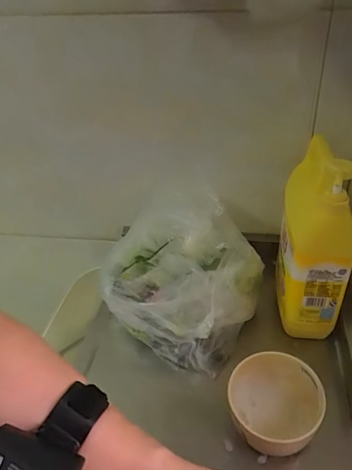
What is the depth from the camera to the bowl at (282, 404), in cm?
44.9
